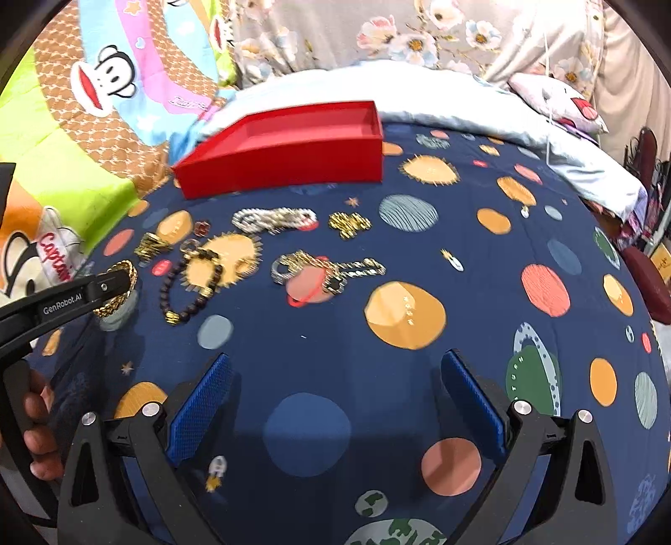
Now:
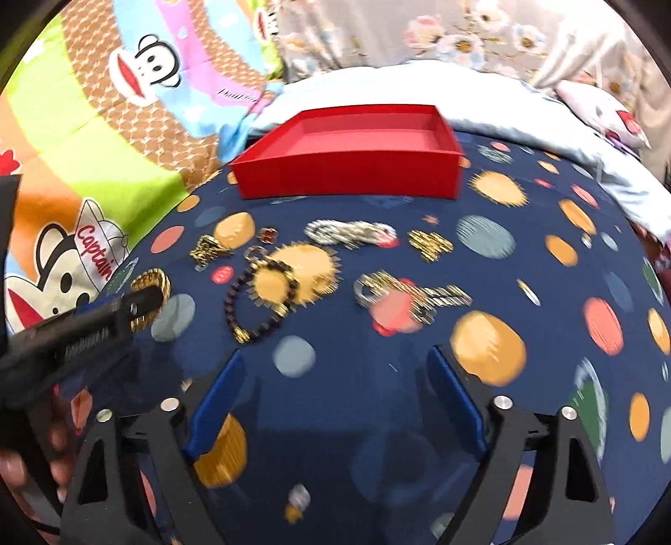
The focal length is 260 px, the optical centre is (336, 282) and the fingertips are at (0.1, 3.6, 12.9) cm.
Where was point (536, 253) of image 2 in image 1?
[463, 224]
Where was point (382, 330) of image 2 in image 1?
[294, 302]
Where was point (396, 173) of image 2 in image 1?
[320, 162]
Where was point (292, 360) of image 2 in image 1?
[213, 336]
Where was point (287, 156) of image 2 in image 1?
[220, 155]
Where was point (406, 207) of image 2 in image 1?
[330, 192]
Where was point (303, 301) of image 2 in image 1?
[227, 283]
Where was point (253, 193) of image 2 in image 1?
[193, 193]
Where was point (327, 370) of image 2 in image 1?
[244, 342]
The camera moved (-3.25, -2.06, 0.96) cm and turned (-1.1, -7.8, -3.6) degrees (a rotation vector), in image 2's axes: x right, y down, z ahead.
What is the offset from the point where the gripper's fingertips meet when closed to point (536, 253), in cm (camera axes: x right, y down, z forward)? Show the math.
Same point in image 1: (463, 224)
Lens distortion: significant, but it mostly cancels in the depth
Corrected for the turn = (463, 224) rotated by (1.1, 7.8, 3.6) degrees = (515, 224)
Disparity in y = 224 - 253 = -29 px
Pixels from centre = 224 - 282 = -58 px
Depth = (focal length × move down - pixels from centre × move ahead) / disparity = (260 × (-2.06) - (-58) × 0.96) / (-29) = (-535.6 - (-55.68)) / (-29) = -479.92 / (-29) = 16.5 cm
Right of the camera ≈ 16.2 cm
Down from the camera ≈ -2.4 cm
From the fingertips = (right, down, depth) - fingertips = (16.2, -2.4, 16.5) - (0.1, 3.6, 12.9) = (16.1, -6.0, 3.6) cm
Would the fingertips close on that exact spot? no
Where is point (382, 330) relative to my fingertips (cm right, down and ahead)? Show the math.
Same point in image 1: (294, 302)
Lens distortion: small
Corrected for the turn = (294, 302) rotated by (1.1, 7.8, 3.6) degrees = (329, 295)
Disparity in x = 329 - 382 = -53 px
Pixels from centre = 329 - 336 = -7 px
Depth = (focal length × move right - pixels from centre × move ahead) / disparity = (260 × (-3.25) - (-7) × 0.96) / (-53) = (-845 - (-6.72)) / (-53) = -838.28 / (-53) = 15.8 cm
Right of the camera = (x - centre x) × depth / focal length = (382 - 336) × 15.8 / 260 = 2.8 cm
Down from the camera = (y - centre y) × depth / focal length = (330 - 282) × 15.8 / 260 = 2.9 cm
From the fingertips = (right, down, depth) - fingertips = (2.8, 2.9, 15.8) - (0.1, 3.6, 12.9) = (2.7, -0.7, 2.9) cm
Would the fingertips close on that exact spot? no
